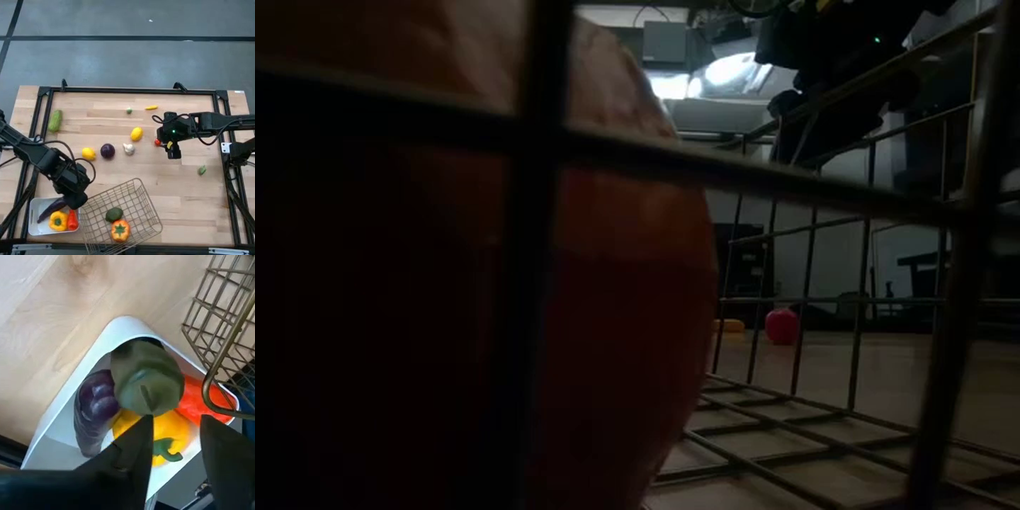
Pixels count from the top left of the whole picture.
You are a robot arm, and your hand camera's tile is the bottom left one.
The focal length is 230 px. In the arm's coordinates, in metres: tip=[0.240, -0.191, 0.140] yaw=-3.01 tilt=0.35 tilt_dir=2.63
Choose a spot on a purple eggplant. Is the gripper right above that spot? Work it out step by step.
Purple eggplant: at (93, 408)
Where the gripper would land: (149, 387)
Error right in the picture ≈ -0.035 m
Error up in the picture ≈ -0.042 m
Picture right, in the arm's axes = (cos(yaw), sin(yaw)) = (cos(-3.01), sin(-3.01)) = (-0.991, -0.131)
Picture up, in the arm's axes = (-sin(yaw), cos(yaw)) = (0.131, -0.991)
Move = error right · picture right + error up · picture up = -0.035 · (-0.991, -0.131) + (-0.042) · (0.131, -0.991) = (0.029, 0.046) m
Goal = tip + move = (0.240, -0.191) + (0.029, 0.046) = (0.269, -0.145) m
Length of the move = √(0.029² + 0.046²) = 0.054 m
Lined up (within 0.02 m)? 0.054 ≥ 0.02, so no
